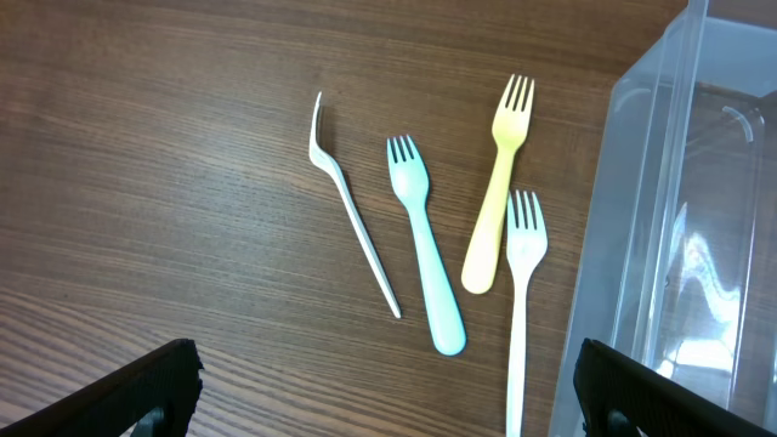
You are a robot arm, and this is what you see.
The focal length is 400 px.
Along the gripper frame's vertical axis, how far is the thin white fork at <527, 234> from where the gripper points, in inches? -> down 2.1 in
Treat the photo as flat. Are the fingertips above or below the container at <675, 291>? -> below
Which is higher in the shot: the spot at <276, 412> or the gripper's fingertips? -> the gripper's fingertips
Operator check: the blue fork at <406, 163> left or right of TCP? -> right
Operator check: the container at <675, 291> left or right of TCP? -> right
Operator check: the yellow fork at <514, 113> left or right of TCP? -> right
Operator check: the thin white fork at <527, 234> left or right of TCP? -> right
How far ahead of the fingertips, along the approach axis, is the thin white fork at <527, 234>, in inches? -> 6.4 in
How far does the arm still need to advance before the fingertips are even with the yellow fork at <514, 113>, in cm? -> 22.2 cm
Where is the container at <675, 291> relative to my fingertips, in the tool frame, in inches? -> right 7.8 in, then down 3.6 in, then forward 5.9 in
